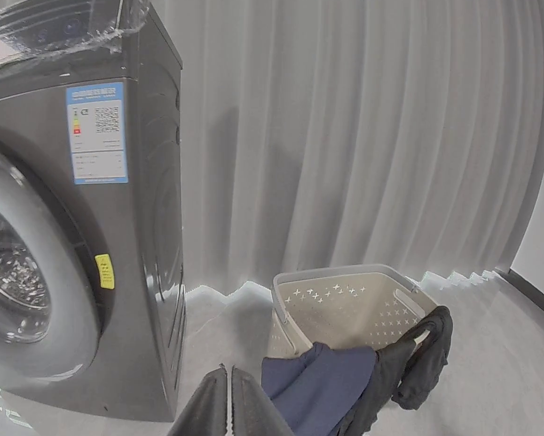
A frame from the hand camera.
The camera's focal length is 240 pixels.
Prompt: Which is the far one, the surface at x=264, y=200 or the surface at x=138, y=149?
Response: The surface at x=264, y=200.

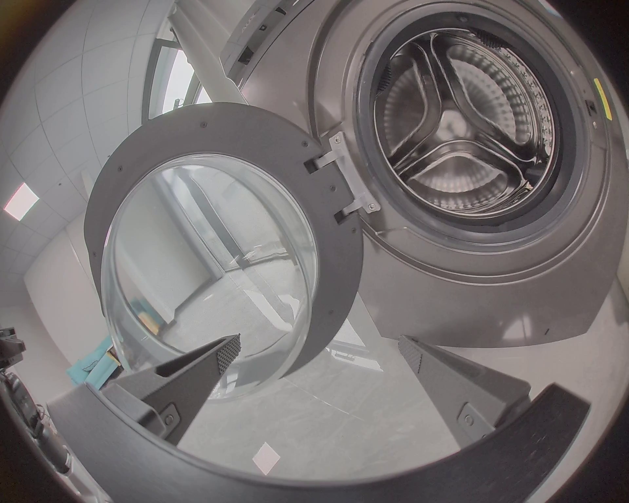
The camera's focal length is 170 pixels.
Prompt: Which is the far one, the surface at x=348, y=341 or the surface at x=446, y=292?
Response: The surface at x=348, y=341.

